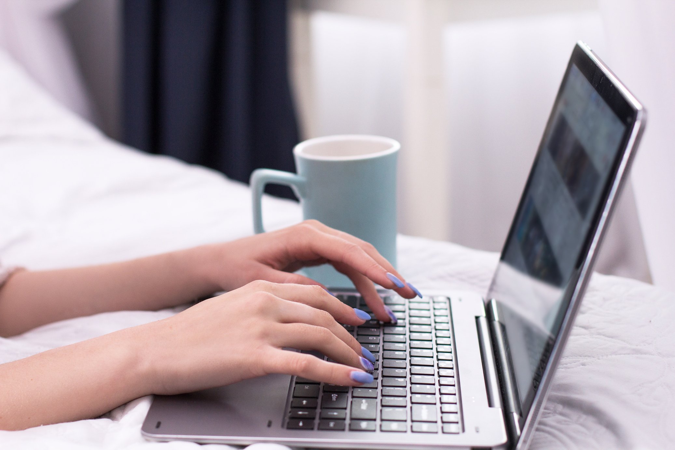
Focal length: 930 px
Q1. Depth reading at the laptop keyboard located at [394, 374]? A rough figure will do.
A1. about 570 mm

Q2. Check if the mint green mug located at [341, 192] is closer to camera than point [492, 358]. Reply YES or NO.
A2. NO

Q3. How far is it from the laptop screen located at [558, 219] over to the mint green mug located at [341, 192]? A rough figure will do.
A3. about 187 mm

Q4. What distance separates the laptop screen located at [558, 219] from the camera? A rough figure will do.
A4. about 554 mm

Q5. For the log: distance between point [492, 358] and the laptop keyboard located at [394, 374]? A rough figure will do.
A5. about 68 mm

